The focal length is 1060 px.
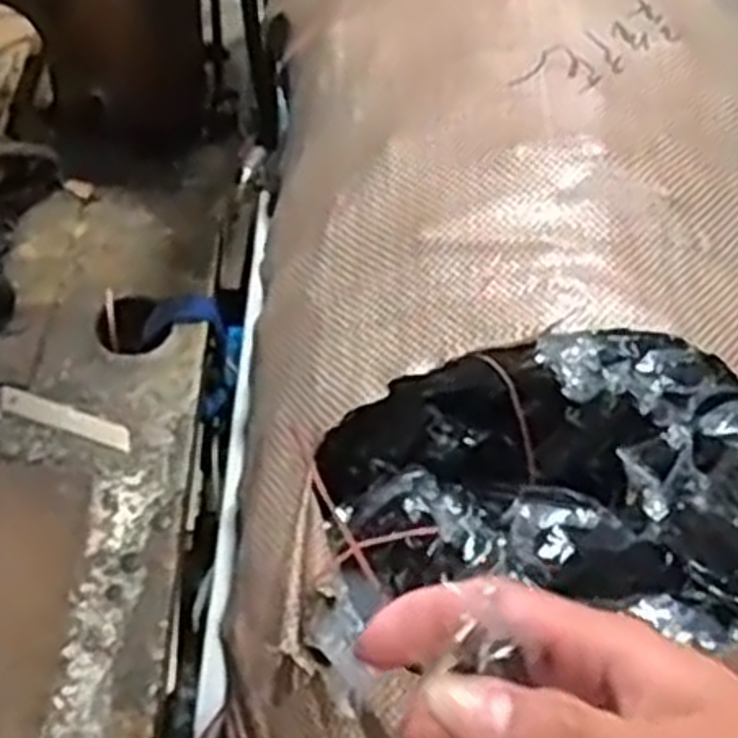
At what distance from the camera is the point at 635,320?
1.943ft

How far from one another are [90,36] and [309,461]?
0.418 meters

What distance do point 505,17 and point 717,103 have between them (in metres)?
0.157

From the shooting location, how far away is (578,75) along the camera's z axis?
698 millimetres

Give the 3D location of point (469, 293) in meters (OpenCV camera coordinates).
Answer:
(0.059, -0.045, 0.622)

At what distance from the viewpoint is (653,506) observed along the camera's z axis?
577 millimetres

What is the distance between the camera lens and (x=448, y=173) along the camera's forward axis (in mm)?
662

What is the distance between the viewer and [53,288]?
790 millimetres

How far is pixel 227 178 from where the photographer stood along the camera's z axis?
88.0cm

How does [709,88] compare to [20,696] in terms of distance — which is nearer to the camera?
[20,696]

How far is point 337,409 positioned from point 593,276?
16.8cm

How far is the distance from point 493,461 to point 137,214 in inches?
14.52

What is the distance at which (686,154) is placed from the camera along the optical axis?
65.3 cm

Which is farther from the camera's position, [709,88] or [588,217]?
[709,88]

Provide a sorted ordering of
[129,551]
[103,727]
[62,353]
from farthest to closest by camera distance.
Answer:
[62,353] > [129,551] > [103,727]

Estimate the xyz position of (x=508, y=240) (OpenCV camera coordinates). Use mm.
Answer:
(84, -77, 630)

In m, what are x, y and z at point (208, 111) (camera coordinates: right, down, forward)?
(-0.134, -0.215, 0.883)

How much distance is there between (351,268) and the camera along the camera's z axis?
65.3 cm

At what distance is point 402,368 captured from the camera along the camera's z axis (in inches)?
24.04

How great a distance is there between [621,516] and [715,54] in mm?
351

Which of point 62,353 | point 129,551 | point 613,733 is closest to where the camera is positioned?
point 613,733

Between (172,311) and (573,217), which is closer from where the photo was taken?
(573,217)

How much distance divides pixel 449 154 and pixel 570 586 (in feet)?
0.927
